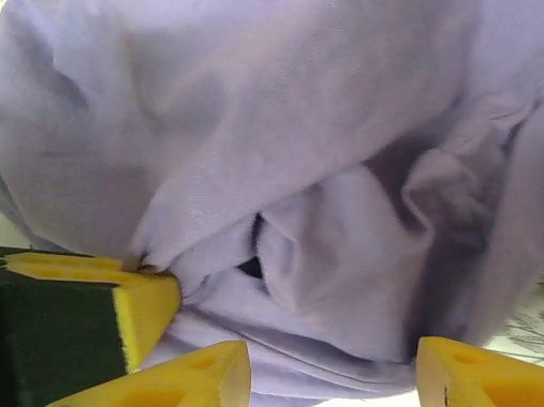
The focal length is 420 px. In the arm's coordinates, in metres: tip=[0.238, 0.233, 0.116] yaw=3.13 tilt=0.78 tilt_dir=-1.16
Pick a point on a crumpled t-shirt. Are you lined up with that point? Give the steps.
Crumpled t-shirt: at (304, 103)
Going straight down, the gripper lands at: (403, 337)
Gap right in the image ~ -0.021 m
Gap up in the image ~ 0.082 m
Image right, in the arm's axes = (cos(yaw), sin(yaw)) = (cos(3.13), sin(3.13)) = (-1.000, 0.012)
Image up, in the arm's axes = (-sin(yaw), cos(yaw)) = (-0.012, -1.000)
Move = gap right * image right + gap up * image up = -0.021 * (-1.000, 0.012) + 0.082 * (-0.012, -1.000) = (0.020, -0.082) m
Goal = tip + move = (0.238, 0.233) + (0.020, -0.082) = (0.258, 0.151) m
Distance to move = sqrt(0.020**2 + (-0.082)**2) = 0.084 m
Lined up (within 0.02 m)? 0.084 >= 0.02, so no
